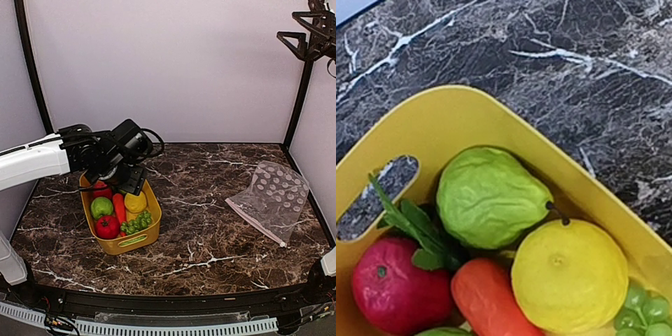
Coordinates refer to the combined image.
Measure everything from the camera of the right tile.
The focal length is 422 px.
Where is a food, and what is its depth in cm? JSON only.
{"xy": [552, 273], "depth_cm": 24.1}
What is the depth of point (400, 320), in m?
0.269
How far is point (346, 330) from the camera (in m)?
0.277
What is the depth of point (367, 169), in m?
0.256
